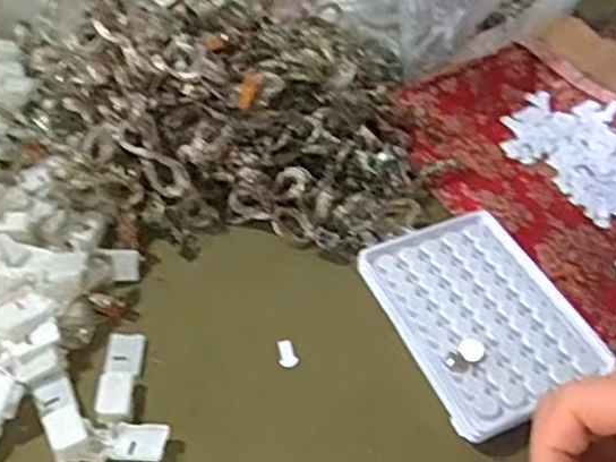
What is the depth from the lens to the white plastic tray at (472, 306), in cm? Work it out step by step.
Edges: (410, 232), (527, 421)
True span across the view ≈ 13.1 cm
Span in the image = √((527 - 410)² + (421 - 232)²) = 222 px
Focal length ≈ 680 px
Depth = focal length × true span / span in the image = 680 × 13.1 / 222 = 40.1 cm
